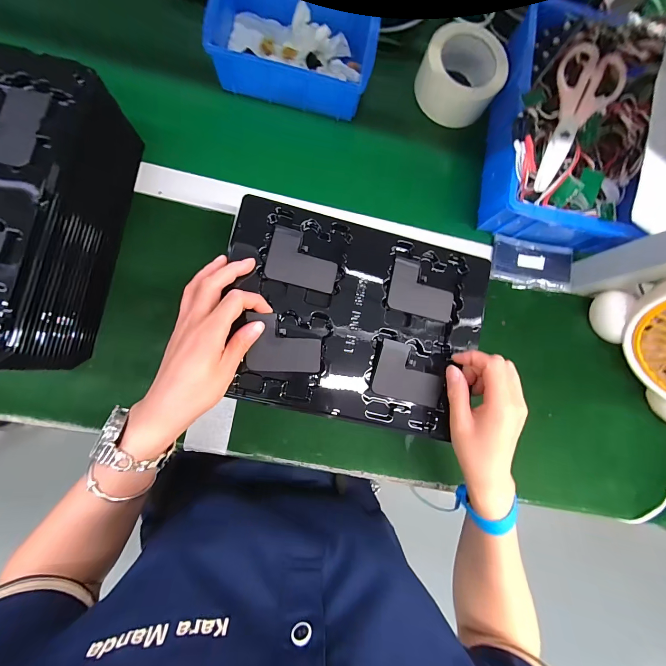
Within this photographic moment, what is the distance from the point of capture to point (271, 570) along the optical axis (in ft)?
0.708

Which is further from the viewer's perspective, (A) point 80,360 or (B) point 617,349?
(B) point 617,349

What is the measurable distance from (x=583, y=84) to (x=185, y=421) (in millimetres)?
577

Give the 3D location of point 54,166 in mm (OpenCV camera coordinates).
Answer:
(-255, -153, 285)

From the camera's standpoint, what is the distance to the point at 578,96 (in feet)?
1.217

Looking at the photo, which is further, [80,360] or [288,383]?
[80,360]

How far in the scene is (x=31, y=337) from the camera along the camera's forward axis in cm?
28.6

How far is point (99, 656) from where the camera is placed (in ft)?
0.546

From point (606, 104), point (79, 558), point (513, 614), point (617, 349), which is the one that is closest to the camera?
point (79, 558)

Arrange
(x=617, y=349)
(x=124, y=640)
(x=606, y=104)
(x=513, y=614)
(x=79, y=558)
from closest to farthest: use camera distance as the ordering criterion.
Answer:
(x=124, y=640)
(x=79, y=558)
(x=513, y=614)
(x=606, y=104)
(x=617, y=349)

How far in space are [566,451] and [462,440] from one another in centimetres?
23.5

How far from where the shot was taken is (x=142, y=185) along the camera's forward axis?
0.392 metres

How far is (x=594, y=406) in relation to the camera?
43.4cm

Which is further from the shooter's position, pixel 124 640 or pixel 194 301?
pixel 194 301

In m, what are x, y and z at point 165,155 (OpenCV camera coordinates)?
(-0.249, -0.264, 0.461)

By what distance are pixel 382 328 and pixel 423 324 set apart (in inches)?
1.93

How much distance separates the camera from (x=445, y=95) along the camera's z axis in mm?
429

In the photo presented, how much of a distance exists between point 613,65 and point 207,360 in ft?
1.867

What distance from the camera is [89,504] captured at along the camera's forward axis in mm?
276

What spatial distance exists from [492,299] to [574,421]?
0.202 metres

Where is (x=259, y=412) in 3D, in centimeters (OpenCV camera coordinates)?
(-9.1, 9.8, 38.4)

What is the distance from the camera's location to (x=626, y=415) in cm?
43.6

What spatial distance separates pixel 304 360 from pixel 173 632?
0.213m
